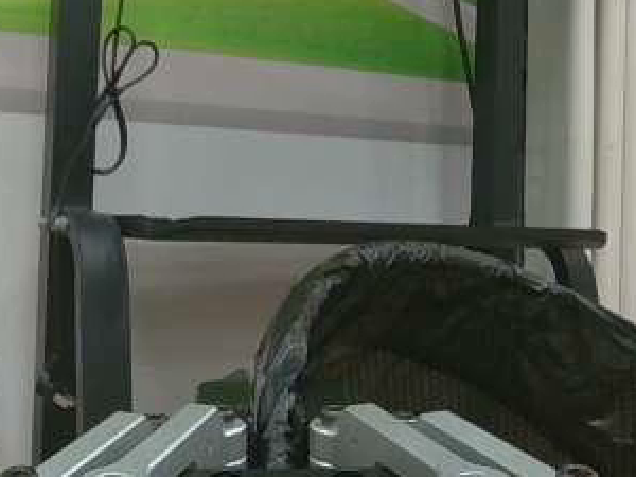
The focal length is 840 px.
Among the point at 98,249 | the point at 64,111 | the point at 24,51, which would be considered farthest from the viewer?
the point at 24,51

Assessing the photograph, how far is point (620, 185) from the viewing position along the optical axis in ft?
3.50

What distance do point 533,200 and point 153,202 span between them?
49.4 centimetres

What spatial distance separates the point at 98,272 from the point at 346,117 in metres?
0.49

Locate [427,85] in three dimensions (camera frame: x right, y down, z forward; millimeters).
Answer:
(141, -201, 1110)

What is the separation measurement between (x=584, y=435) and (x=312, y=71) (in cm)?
76.7

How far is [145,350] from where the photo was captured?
0.94 meters

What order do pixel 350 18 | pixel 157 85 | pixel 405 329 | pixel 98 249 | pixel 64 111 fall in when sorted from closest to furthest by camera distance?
pixel 405 329 → pixel 98 249 → pixel 64 111 → pixel 157 85 → pixel 350 18

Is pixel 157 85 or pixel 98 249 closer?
pixel 98 249

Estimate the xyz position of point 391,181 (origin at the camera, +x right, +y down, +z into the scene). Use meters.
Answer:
(0.092, -0.074, 1.090)

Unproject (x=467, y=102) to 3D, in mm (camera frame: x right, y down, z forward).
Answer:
(199, -183, 1145)

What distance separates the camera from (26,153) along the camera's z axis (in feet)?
2.84

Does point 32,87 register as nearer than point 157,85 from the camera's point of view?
Yes

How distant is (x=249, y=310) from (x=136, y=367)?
0.15 metres

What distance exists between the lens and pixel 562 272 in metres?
0.91

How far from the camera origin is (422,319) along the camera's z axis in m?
0.30

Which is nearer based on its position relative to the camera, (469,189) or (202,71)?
(202,71)

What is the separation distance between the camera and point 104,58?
34.75 inches

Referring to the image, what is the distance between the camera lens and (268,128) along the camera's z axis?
1.00m

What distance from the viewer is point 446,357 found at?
1.020 feet

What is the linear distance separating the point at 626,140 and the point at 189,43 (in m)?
0.55

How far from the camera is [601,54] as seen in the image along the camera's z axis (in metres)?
1.06

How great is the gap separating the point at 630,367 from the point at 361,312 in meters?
0.10
